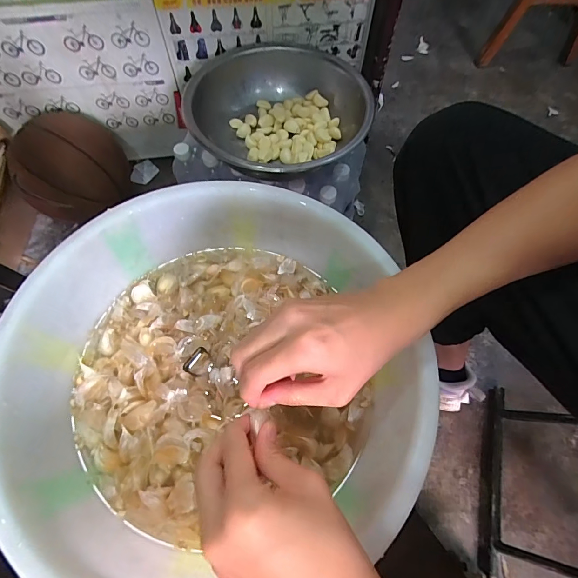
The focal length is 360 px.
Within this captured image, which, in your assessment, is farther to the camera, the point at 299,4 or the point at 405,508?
the point at 299,4

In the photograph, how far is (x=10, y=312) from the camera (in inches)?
13.09

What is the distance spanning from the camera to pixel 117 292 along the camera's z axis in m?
0.44

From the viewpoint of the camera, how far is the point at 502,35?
1.15 m

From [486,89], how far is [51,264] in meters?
1.33

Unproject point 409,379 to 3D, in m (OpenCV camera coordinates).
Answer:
(0.112, 0.084, 0.339)

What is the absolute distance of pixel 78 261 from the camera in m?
0.38

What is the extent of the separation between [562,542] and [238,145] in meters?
0.94

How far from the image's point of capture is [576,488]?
0.67m

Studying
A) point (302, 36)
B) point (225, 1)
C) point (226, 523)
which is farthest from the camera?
point (302, 36)

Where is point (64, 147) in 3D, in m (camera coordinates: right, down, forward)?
(-0.440, -0.277, 0.714)

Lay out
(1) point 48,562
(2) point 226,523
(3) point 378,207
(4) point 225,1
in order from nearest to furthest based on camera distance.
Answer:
1. (2) point 226,523
2. (1) point 48,562
3. (4) point 225,1
4. (3) point 378,207

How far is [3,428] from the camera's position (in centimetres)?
30.3

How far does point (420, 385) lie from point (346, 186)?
493mm

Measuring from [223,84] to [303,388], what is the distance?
668 mm

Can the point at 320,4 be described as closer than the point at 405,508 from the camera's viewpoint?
No

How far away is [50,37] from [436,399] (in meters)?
0.89

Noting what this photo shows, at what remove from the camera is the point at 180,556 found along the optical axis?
31.6 centimetres

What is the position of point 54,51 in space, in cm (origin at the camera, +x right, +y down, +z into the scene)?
(-45.3, -45.9, 70.3)

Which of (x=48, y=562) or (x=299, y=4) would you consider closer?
(x=48, y=562)

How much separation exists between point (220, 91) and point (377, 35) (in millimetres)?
346

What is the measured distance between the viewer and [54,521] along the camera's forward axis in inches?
11.49

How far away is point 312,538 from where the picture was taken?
0.637 feet
